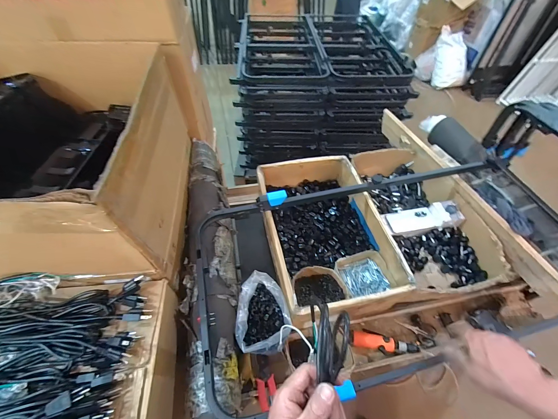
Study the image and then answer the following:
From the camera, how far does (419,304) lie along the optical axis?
0.817 m

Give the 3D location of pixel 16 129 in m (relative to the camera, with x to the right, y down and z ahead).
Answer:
(-0.637, -0.194, 0.617)

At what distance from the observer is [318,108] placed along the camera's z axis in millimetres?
1555

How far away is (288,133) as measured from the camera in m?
1.706

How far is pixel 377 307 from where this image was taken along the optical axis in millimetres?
746

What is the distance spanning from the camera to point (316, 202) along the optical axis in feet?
3.186

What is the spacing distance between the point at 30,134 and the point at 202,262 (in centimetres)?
54.4

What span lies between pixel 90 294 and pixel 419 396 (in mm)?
1369

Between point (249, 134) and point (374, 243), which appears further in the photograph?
point (249, 134)

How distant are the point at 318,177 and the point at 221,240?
493 mm

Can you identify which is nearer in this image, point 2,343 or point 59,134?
point 2,343

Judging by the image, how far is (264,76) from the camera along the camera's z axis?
1.446 meters

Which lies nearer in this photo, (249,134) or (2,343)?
(2,343)

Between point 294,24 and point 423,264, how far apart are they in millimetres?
2162

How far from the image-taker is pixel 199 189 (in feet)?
2.706

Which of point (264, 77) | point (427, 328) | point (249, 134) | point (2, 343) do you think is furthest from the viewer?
point (249, 134)

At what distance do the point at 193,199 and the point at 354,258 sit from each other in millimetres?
549

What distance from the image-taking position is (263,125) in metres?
1.658

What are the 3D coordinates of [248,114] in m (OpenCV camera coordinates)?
(-0.189, -0.585, 1.559)

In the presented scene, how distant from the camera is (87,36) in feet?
2.200

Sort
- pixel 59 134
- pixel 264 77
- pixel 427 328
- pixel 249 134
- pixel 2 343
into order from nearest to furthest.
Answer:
pixel 2 343 → pixel 59 134 → pixel 427 328 → pixel 264 77 → pixel 249 134

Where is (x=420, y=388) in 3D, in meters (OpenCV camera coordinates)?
(0.640, 0.811, 1.153)

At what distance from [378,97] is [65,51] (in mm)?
1491
